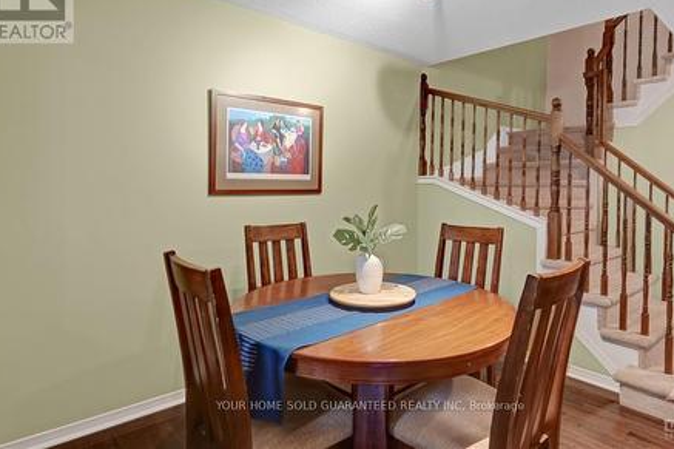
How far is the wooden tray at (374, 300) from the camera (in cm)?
180.1
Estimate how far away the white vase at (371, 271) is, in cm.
185.4
